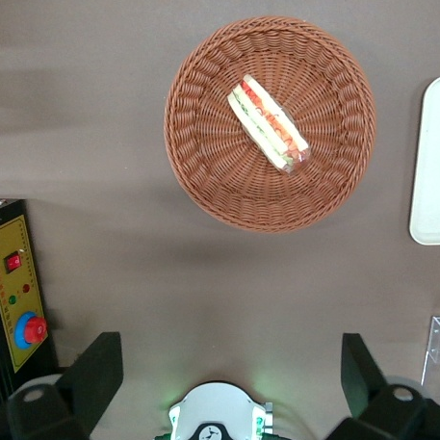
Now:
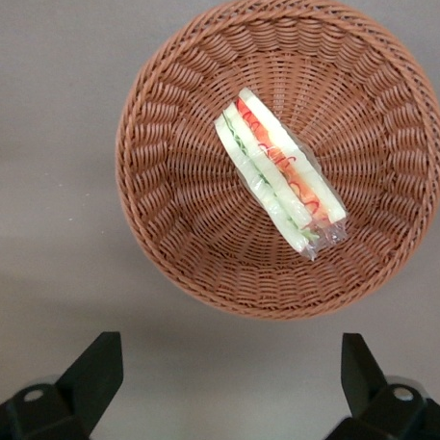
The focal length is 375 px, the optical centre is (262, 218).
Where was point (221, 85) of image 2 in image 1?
[231, 73]
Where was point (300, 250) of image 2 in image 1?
[281, 168]
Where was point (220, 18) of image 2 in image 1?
[231, 31]
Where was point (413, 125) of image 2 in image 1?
[354, 98]
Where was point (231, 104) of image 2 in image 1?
[238, 85]
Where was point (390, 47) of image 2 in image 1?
[336, 48]
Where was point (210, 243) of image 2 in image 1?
[223, 182]
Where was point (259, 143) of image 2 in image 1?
[256, 107]
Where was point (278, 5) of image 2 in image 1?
[267, 22]
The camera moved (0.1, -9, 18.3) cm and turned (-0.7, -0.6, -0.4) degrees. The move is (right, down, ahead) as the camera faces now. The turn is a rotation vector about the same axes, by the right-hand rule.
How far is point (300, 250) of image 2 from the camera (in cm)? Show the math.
Match in image 1: (281, 168)
Lens distortion: small
Without the rotation = (281, 168) rotated by (0.7, 0.6, 0.4) degrees = (285, 163)
Parallax in y = 163 - 250 = -87 px
Pixels from centre = 163 - 218 = -55 px
Depth = (focal length · move down - pixels from centre · move ahead) / parallax = (375 · (-9) - (-55) · 18.3) / (-87) = (-3375 - (-1006.5)) / (-87) = -2368.5 / (-87) = 27.2 cm
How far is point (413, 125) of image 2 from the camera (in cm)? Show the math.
Match in image 1: (354, 98)
Lens distortion: small
Without the rotation = (354, 98) rotated by (0.7, 0.6, 0.4) degrees = (359, 93)
Parallax in x = 359 - 413 = -54 px
Pixels from centre = 359 - 262 = 97 px
Depth = (focal length · move right - pixels from centre · move ahead) / parallax = (375 · 0.1 - 97 · 18.3) / (-54) = (37.5 - 1775.1) / (-54) = -1737.6 / (-54) = 32.2 cm
